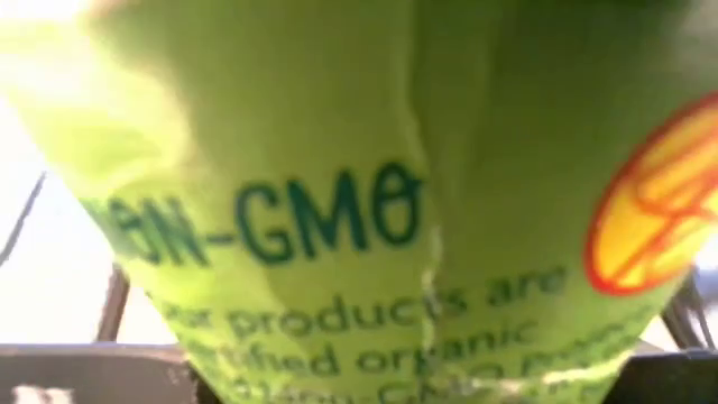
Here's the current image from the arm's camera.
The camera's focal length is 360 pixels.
<question>Depth of the spot at (x=496, y=271) from the viewer?
[A] 22.6 cm
[B] 5.0 cm
[C] 10.7 cm
[D] 2.4 cm</question>
<answer>[B] 5.0 cm</answer>
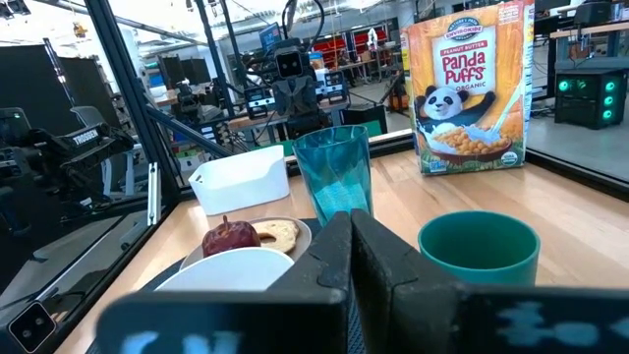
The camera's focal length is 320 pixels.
<question>Depth of the spot at (x=361, y=277) from the viewer?
[A] 4.0 cm
[B] 8.6 cm
[C] 1.9 cm
[D] 0.9 cm</question>
<answer>[B] 8.6 cm</answer>
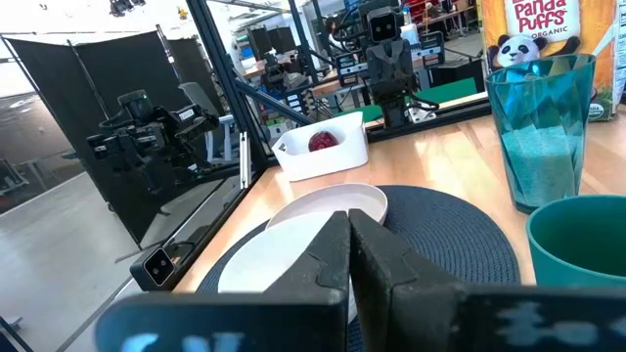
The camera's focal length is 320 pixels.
<question>Depth of the spot at (x=95, y=248) from the viewer?
[A] 142.2 cm
[B] 300.6 cm</question>
<answer>[B] 300.6 cm</answer>
